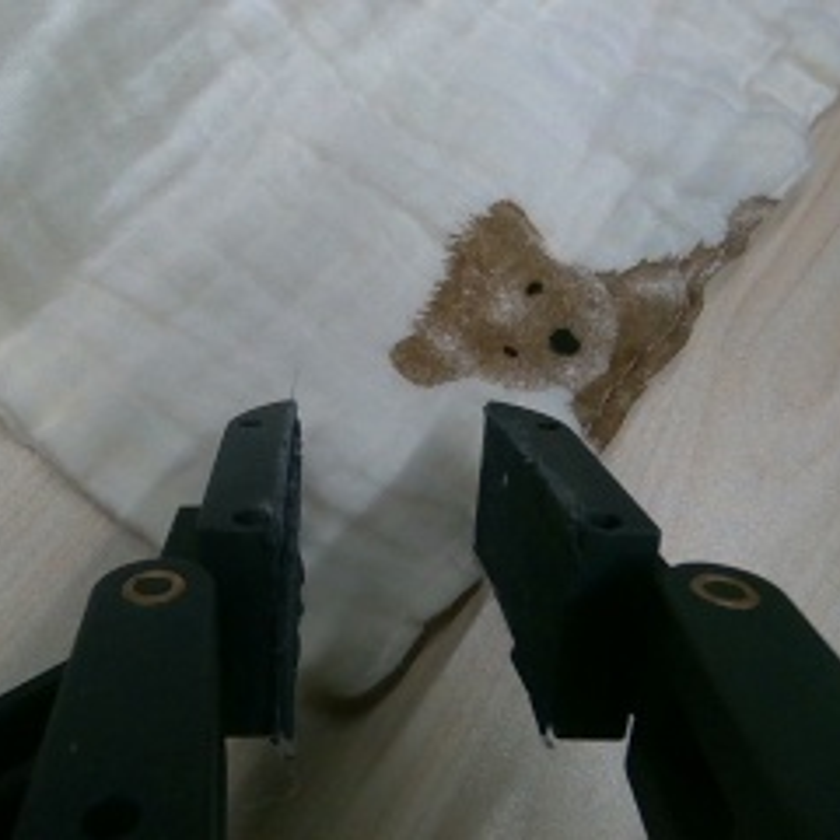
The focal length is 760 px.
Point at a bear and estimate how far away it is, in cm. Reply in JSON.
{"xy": [533, 323], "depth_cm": 12.6}
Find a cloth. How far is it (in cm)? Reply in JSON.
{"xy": [159, 187], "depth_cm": 13.0}
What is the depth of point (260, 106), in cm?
13.7
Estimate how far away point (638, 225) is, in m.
0.135
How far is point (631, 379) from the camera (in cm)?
12.5
